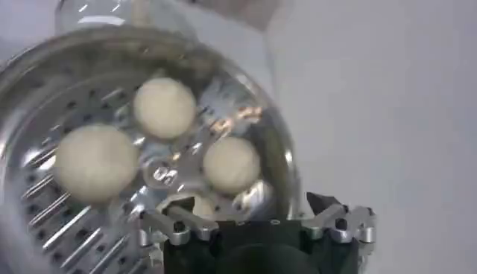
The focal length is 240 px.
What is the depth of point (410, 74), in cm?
38.0
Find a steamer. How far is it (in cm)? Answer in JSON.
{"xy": [30, 82], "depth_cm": 21.6}
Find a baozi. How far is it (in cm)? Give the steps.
Position in the image: (165, 106)
Edge pixels: (133, 107), (195, 107)
Span in the image = 195 − 133 = 62 px
Physical span ≈ 7.0 cm
Depth = focal length × physical span / span in the image = 240 × 7.0 / 62 = 27.1 cm
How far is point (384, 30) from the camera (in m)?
0.42
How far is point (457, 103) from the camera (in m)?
0.32
